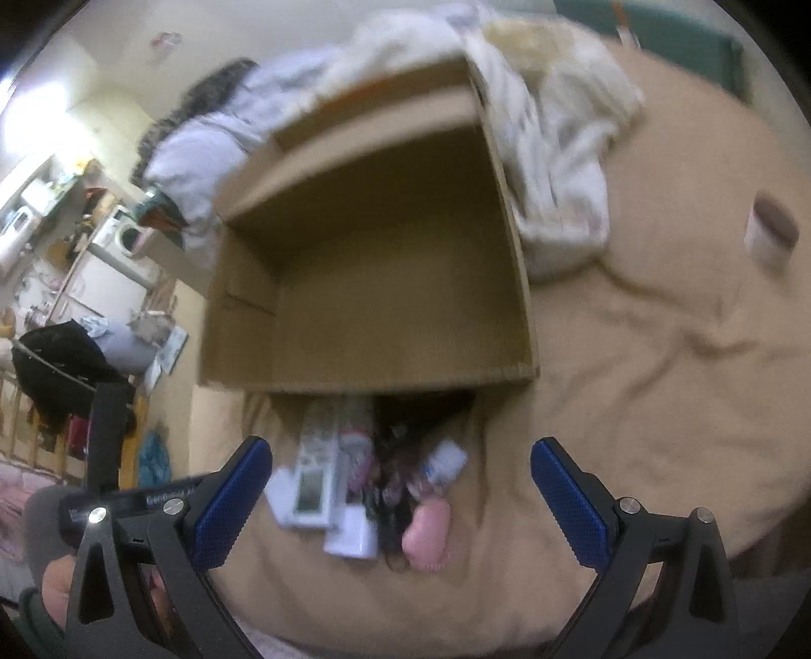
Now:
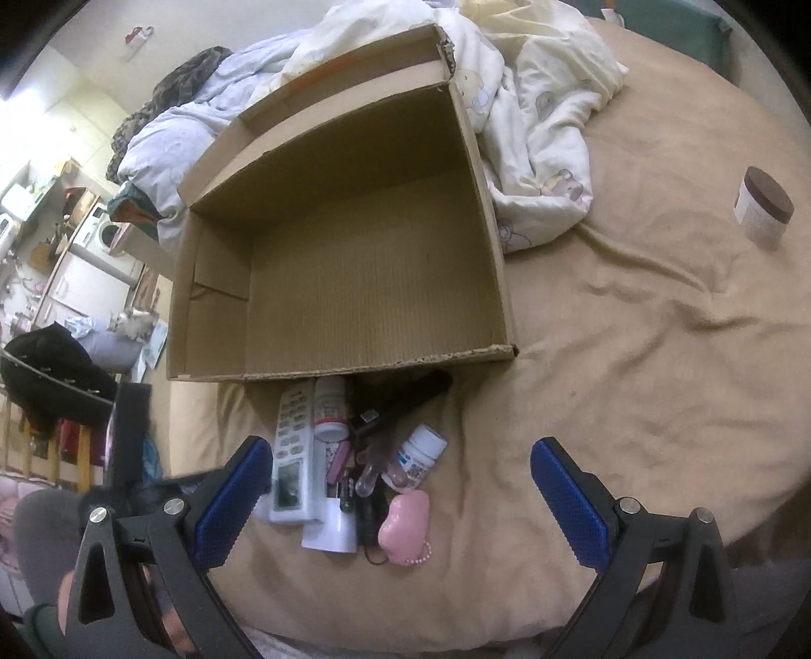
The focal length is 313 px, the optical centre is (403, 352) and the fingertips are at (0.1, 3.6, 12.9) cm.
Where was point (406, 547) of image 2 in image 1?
[427, 554]
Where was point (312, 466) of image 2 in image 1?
[335, 474]
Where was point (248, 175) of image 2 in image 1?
[281, 193]
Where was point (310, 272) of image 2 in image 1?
[340, 291]
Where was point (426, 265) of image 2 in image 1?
[454, 290]
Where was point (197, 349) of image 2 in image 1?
[227, 358]
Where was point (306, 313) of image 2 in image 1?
[336, 330]
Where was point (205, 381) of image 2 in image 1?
[231, 389]
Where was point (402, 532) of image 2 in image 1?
[424, 539]
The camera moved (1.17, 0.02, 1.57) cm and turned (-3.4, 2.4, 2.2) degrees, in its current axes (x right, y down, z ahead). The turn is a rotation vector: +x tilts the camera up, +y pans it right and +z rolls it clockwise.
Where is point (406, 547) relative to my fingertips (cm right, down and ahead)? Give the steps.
Match in image 1: (427, 554)
Lens distortion: too large to triangulate
Depth ≈ 17.9 cm
Right of the camera ≈ 0.2 cm
Down from the camera ≈ 13.0 cm
From the fingertips = (right, down, depth) - fingertips = (0.2, 13.0, 17.9) - (0.1, 3.6, 12.9) = (0.1, 9.4, 5.0) cm
Between the fingers? no
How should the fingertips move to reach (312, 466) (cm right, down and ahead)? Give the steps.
Match in image 1: (335, 474)
Lens distortion: too large to triangulate
Depth ≈ 21.8 cm
Right of the camera ≈ -6.9 cm
Down from the camera ≈ 8.6 cm
From the fingertips = (right, down, depth) - fingertips = (-6.9, 8.6, 21.8) - (0.1, 3.6, 12.9) = (-7.0, 5.0, 8.9) cm
Between the fingers? no
